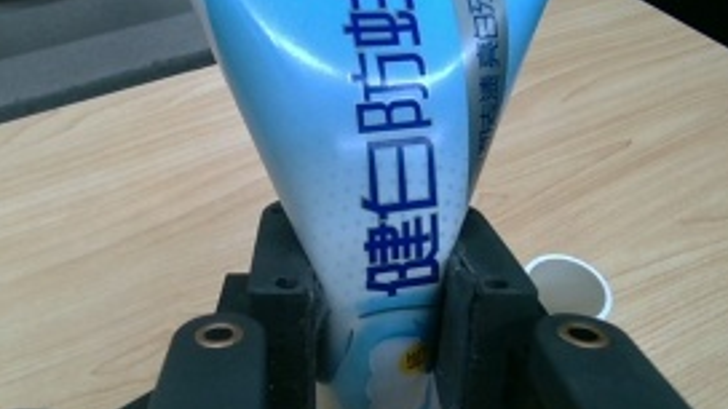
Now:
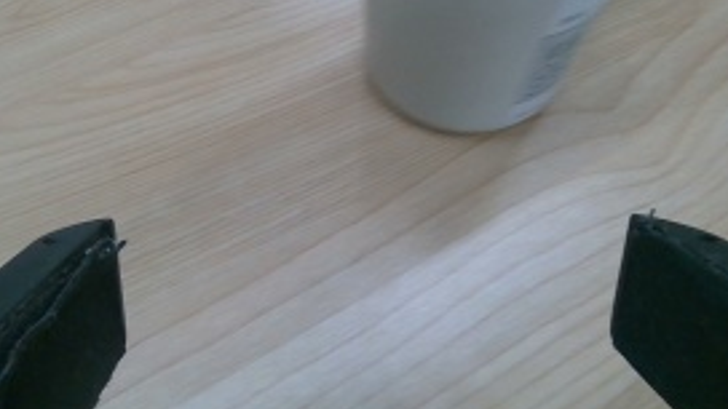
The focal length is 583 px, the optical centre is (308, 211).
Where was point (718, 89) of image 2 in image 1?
out of view
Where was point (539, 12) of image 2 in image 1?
out of view
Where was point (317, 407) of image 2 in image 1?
out of view
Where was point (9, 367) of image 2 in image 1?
on the gripper
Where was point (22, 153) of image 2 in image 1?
out of view
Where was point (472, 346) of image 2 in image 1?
out of view
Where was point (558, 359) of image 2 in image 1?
out of view
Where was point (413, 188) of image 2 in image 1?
out of view
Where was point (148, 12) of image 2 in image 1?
out of view
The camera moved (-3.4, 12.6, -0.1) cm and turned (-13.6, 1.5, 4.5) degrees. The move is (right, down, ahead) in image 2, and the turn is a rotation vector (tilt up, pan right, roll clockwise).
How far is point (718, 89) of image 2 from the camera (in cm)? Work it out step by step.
In image 1: out of view, so can't triangulate
Depth ≈ 20.6 cm
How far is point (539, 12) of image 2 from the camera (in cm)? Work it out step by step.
In image 1: out of view, so can't triangulate
Depth ≈ 14.7 cm
